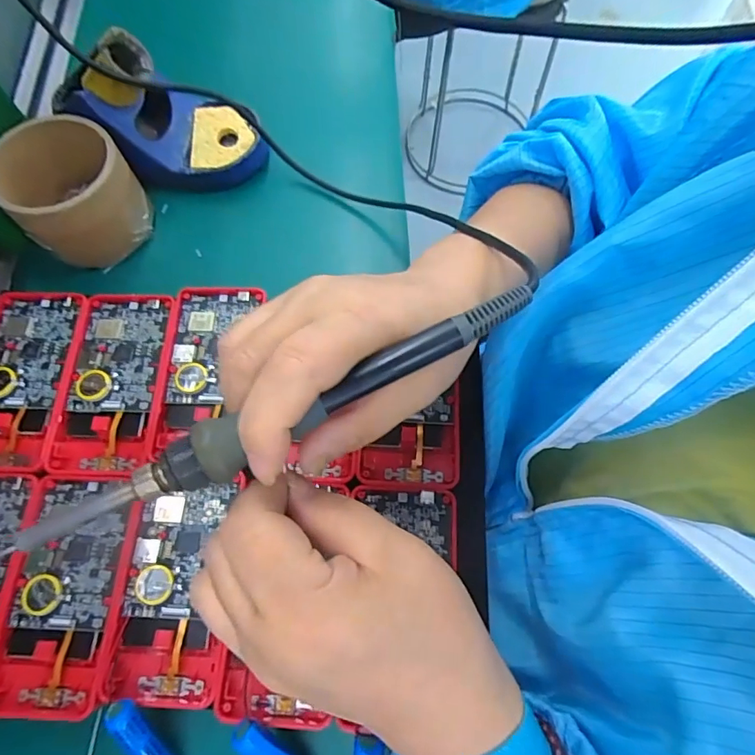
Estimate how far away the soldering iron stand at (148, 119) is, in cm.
36.3
